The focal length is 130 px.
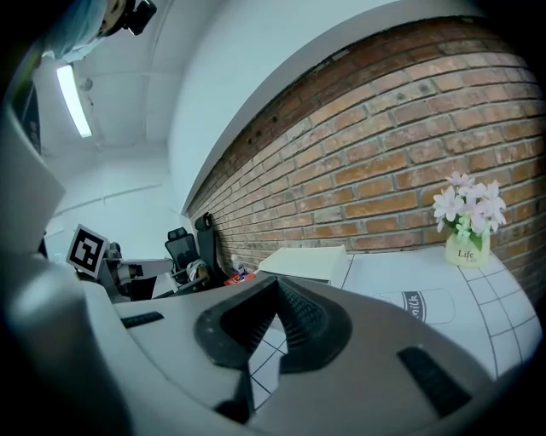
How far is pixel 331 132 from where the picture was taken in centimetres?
36.9

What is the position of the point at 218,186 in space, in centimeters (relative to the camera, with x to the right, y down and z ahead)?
(-46.7, -24.4, 101.7)

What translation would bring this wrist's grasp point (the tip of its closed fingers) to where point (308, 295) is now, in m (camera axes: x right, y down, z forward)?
(0.028, -0.002, -0.034)

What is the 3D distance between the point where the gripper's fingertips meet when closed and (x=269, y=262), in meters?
0.327

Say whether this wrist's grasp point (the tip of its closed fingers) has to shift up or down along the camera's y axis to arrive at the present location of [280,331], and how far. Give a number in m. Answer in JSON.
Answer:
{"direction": "down", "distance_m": 0.185}

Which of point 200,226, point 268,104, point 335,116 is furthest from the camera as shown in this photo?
point 200,226

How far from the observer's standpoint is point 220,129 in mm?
557

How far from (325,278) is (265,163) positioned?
548mm

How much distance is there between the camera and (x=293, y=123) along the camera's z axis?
44.6 cm

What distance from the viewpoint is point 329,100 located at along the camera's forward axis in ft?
1.088

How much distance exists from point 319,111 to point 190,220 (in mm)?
2646

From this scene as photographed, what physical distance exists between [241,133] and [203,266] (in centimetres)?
120.8

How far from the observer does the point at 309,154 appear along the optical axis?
44.6 centimetres

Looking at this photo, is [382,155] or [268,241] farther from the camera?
[268,241]

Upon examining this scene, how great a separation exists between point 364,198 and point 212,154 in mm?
840

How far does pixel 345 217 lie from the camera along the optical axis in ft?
1.368

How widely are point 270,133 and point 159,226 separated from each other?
2.640m

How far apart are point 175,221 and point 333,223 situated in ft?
9.041

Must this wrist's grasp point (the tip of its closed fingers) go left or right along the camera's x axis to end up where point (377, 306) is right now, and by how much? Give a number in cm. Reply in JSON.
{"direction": "right", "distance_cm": 6.5}

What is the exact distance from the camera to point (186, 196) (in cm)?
140.0

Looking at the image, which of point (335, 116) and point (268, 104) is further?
point (268, 104)

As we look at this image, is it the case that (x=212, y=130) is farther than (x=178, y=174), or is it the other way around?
(x=178, y=174)

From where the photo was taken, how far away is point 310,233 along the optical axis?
1.744 ft

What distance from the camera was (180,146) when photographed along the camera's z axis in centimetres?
119.2

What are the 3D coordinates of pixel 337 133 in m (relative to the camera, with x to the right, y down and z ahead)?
(0.206, -0.273, 0.357)

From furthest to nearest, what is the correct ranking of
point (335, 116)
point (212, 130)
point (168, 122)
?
point (168, 122), point (212, 130), point (335, 116)

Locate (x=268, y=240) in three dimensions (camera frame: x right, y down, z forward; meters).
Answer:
(-0.037, 0.143, 0.739)
